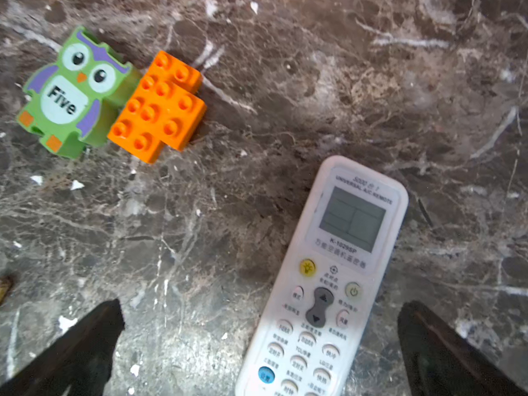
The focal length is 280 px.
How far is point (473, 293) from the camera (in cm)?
16.0
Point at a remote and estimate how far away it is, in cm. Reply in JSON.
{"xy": [329, 288], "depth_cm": 14.7}
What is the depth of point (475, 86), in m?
0.18
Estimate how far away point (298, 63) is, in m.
0.19
